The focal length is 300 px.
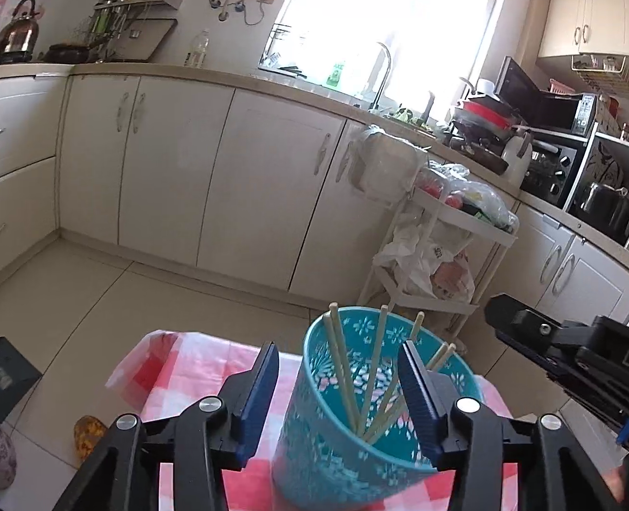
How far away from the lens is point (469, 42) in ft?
3.943

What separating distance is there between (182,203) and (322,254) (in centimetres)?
54.9

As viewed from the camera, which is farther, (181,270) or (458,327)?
(181,270)

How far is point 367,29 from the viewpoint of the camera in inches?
47.30

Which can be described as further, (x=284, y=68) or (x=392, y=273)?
(x=284, y=68)

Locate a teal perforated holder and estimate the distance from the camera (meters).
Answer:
(338,440), 0.122 meters

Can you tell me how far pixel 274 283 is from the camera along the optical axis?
1.133m

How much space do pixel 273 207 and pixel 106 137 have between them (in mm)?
720

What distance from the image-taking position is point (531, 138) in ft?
3.102

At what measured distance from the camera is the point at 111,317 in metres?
0.796

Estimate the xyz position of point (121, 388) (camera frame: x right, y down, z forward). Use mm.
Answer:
(-280, 183, 322)

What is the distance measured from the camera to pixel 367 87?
1317mm

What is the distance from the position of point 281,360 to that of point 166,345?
173 mm

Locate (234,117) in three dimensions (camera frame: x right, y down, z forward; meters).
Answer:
(-0.261, -0.445, 0.851)

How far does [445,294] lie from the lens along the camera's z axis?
3.088ft

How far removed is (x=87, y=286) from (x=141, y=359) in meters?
0.786

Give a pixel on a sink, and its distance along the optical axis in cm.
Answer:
[380, 82], 130.6 cm

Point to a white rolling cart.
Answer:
[466, 221]

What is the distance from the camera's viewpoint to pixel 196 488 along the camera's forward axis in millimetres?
45
